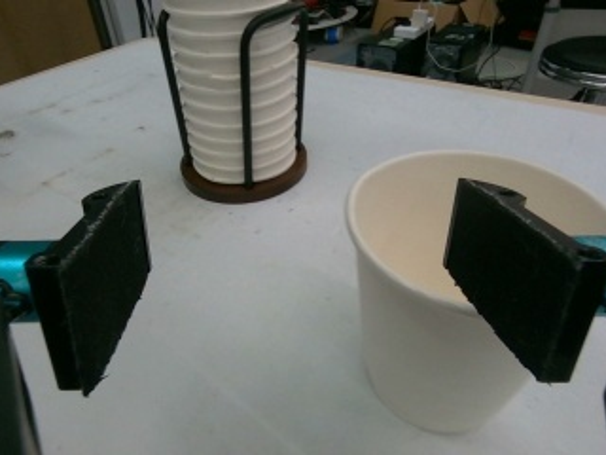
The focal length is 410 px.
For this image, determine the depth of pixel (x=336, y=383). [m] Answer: approx. 0.196 metres
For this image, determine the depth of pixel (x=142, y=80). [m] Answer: approx. 0.544 metres
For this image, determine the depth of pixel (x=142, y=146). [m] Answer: approx. 0.391 metres
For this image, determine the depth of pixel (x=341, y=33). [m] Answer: approx. 3.054 metres
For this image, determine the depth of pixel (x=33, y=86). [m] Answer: approx. 0.554 metres
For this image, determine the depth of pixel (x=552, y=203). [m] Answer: approx. 0.160 metres
